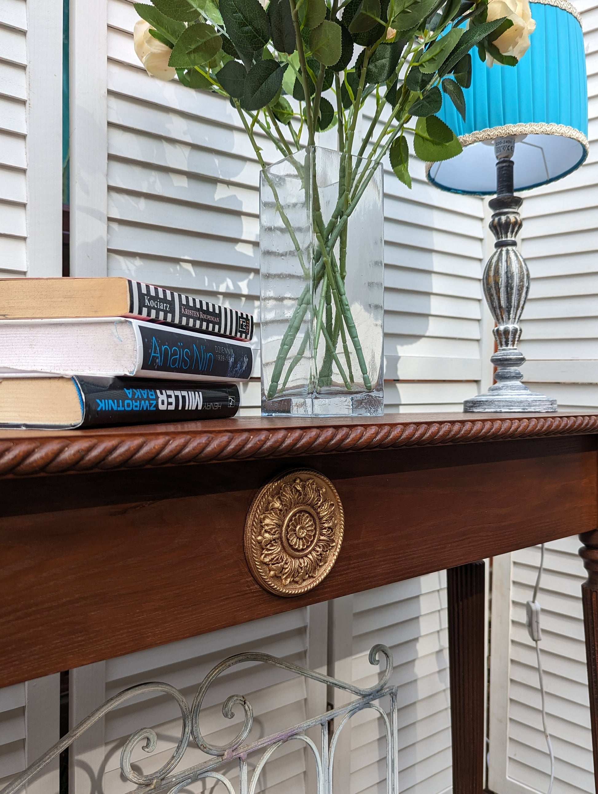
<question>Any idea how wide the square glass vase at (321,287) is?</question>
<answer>10.8 centimeters</answer>
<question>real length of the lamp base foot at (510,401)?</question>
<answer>10.1 centimeters</answer>
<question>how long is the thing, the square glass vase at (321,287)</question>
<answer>23.2 centimeters</answer>
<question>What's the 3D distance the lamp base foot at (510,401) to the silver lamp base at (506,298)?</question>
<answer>13.2 centimeters</answer>
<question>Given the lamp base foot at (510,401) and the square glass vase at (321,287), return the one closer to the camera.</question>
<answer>The square glass vase</answer>
